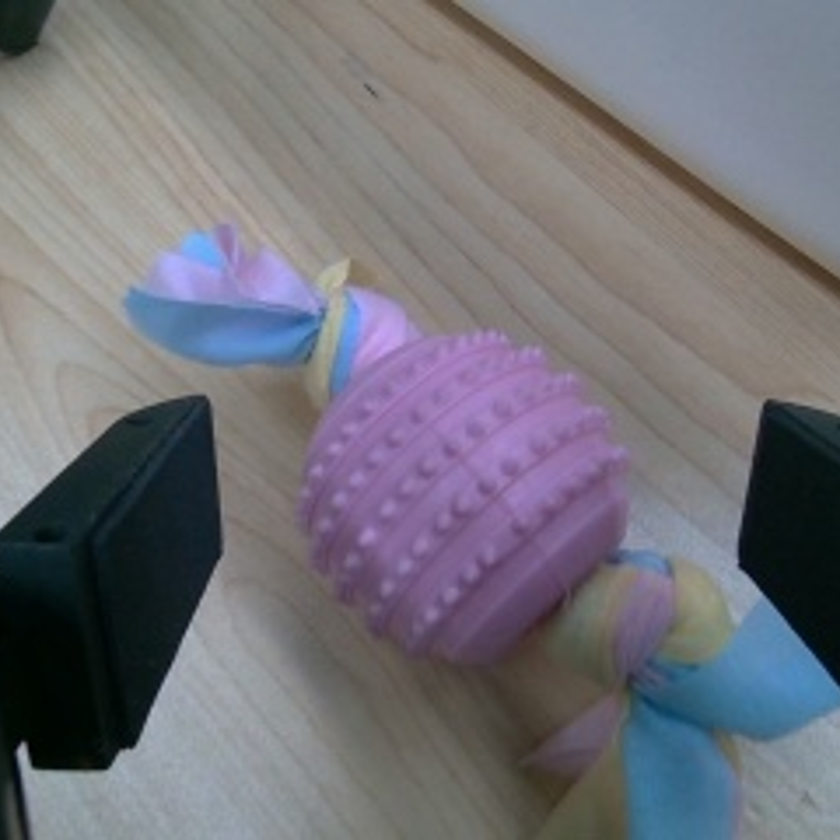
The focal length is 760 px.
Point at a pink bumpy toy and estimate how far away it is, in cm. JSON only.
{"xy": [463, 509], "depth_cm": 10.8}
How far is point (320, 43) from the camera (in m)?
0.21
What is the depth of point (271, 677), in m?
0.15
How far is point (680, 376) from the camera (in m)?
0.18
